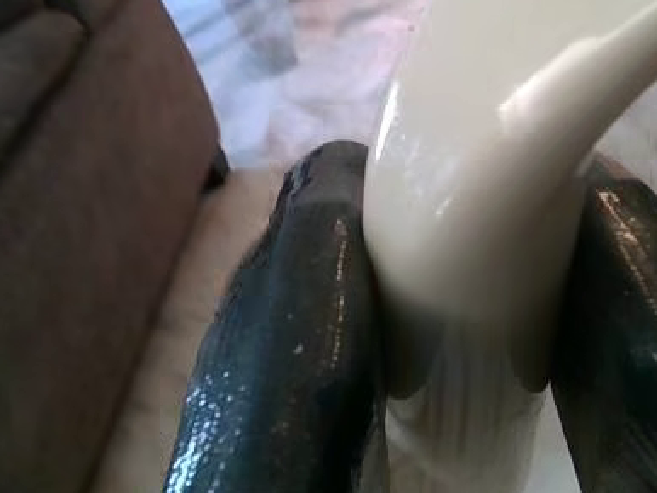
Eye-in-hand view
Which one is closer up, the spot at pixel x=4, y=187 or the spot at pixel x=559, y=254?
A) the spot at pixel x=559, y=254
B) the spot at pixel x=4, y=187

A

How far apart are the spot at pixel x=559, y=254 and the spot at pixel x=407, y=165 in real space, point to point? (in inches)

0.7 in

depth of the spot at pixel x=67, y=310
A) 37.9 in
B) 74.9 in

A

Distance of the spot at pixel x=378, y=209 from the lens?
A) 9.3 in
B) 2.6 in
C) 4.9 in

B

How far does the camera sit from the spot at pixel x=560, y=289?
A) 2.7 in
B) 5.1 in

A

